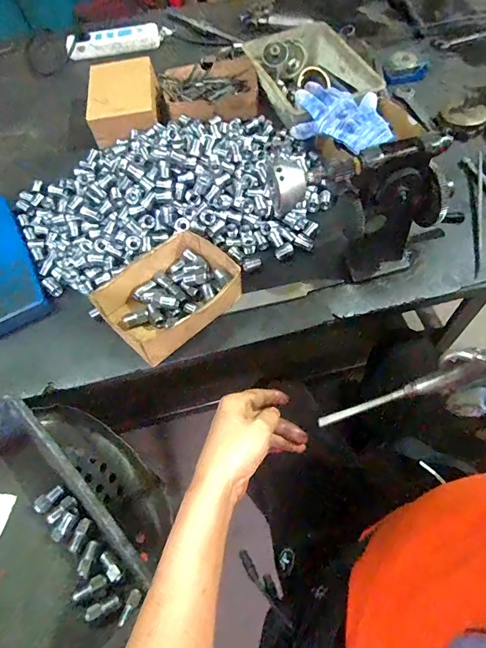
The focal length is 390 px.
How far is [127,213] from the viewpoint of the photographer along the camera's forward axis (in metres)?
0.551

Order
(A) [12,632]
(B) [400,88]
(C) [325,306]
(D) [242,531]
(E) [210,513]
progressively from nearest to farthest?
(E) [210,513] → (A) [12,632] → (C) [325,306] → (B) [400,88] → (D) [242,531]

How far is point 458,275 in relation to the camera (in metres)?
0.537

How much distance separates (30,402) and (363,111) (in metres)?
0.656

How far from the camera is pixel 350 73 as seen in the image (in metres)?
0.714

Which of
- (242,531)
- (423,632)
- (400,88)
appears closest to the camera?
(423,632)

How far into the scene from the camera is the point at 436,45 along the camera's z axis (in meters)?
0.827

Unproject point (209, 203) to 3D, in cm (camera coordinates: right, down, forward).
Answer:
(-4.8, -17.5, 56.3)

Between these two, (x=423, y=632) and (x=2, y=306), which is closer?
(x=423, y=632)

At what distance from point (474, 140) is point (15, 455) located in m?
0.830

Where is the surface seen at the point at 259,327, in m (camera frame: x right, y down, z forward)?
(0.022, 0.005, 0.517)

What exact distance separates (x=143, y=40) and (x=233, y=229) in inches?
25.35

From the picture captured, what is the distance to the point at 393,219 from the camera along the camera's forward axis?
507 millimetres

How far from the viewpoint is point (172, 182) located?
1.869ft

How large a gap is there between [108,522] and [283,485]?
0.265 m

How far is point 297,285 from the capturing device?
1.735 feet

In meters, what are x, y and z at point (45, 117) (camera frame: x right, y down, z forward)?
(-0.403, -0.421, 0.789)

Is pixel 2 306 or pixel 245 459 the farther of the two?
pixel 2 306

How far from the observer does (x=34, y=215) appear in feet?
2.053

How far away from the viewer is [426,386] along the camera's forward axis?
0.348m

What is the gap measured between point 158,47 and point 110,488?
37.65 inches

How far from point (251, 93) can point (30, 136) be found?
44.9 cm

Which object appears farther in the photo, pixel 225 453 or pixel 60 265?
pixel 60 265
